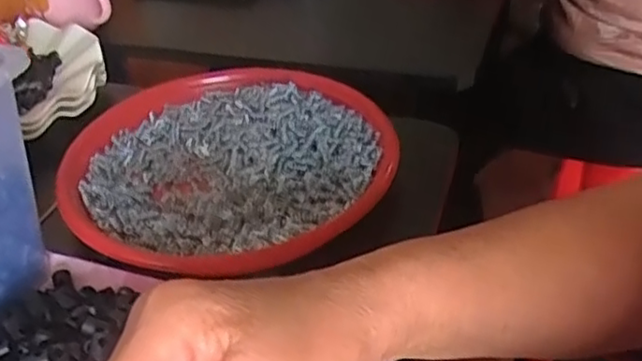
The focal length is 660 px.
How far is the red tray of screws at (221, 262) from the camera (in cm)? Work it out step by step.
Opposite edges: (55, 196), (400, 140)
Physical span ≈ 25.9 cm
Apparent span = √((400 - 55)² + (196 - 140)²) = 350 px
Distance = focal length · physical span / apparent span = 660 · 25.9 / 350 = 48.8 cm
